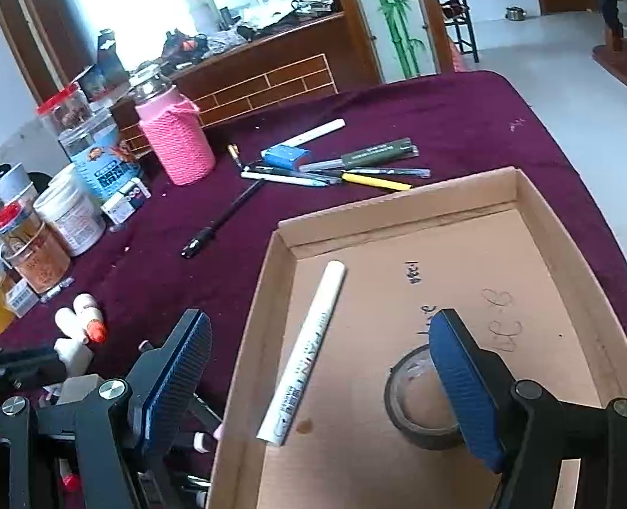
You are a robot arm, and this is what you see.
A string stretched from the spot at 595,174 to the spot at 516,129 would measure 132.5cm.
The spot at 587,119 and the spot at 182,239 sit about 209.8cm from each other.
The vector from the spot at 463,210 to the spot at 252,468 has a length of 23.8cm.
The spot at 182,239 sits 41.9cm from the camera.
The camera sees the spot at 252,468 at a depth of 18.6cm.
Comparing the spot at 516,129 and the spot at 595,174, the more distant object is the spot at 595,174.
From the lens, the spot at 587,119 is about 149.6cm away.
